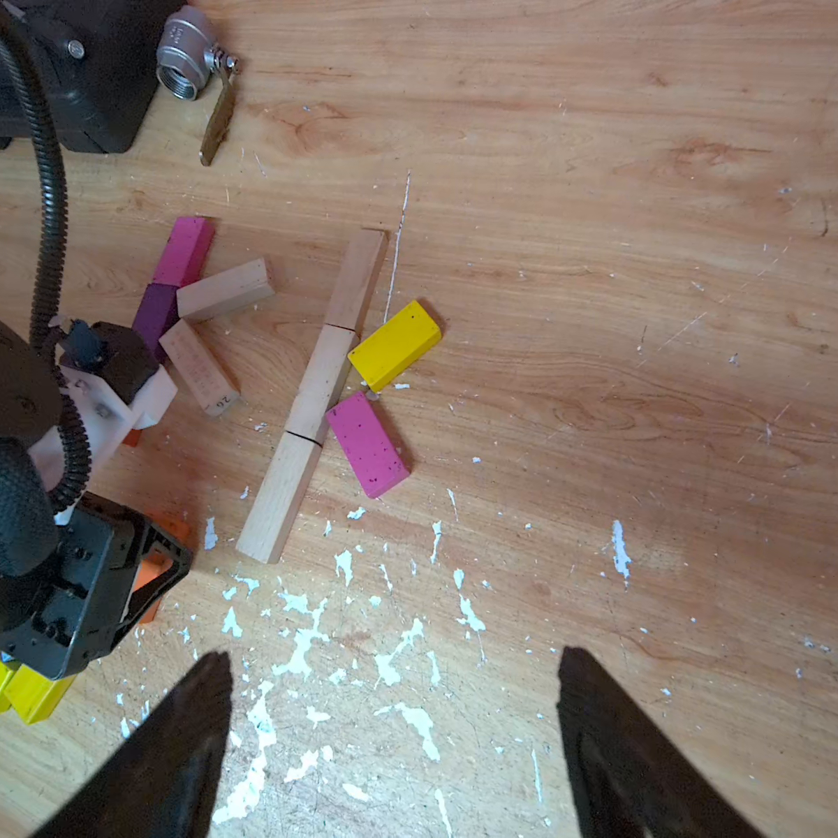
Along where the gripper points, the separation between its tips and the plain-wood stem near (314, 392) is 23 centimeters.
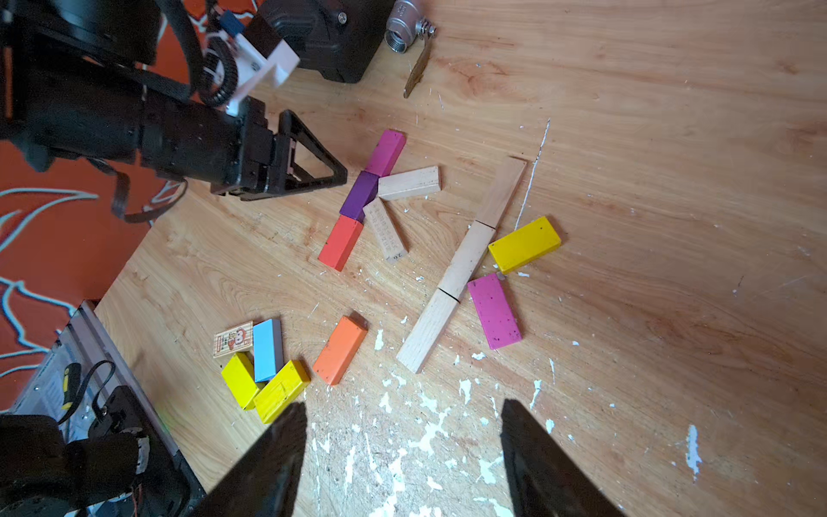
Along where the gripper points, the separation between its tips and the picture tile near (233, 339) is 21 centimeters.
